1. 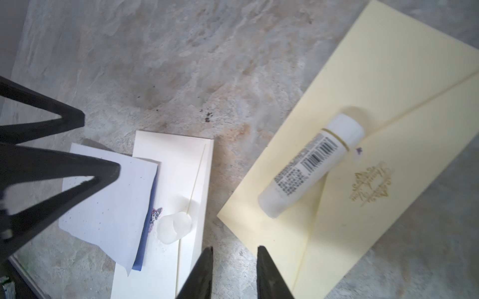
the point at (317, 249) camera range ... 5.6 inches
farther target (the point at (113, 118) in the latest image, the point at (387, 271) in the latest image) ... The point at (113, 118) in the latest image
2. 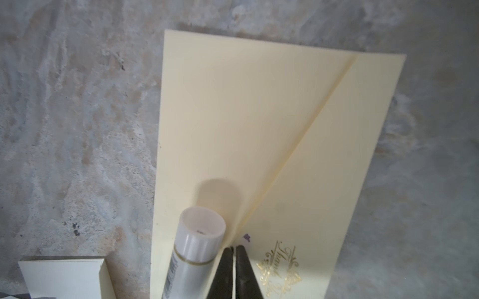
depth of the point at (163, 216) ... 4.5 inches
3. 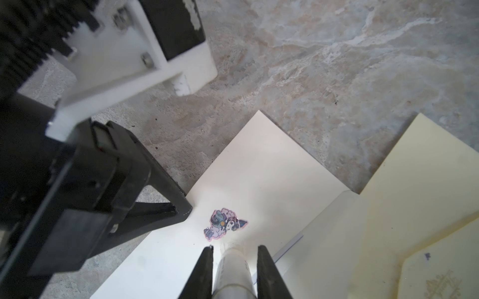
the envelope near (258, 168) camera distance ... 6.5 inches
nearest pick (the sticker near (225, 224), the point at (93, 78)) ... The point at (93, 78)
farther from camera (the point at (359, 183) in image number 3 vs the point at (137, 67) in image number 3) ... The point at (359, 183) in image number 3
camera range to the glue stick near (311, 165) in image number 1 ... 5.0 inches
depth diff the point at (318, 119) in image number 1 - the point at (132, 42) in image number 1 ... -3.7 inches
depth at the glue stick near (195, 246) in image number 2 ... 3.1 inches
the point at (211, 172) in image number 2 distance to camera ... 3.9 inches
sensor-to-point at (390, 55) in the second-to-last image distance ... 2.9 inches
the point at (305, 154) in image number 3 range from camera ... 6.4 inches
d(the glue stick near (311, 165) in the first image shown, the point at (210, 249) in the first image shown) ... 3.6 inches
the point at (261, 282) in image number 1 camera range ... 2.9 inches
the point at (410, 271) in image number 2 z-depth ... 3.3 inches
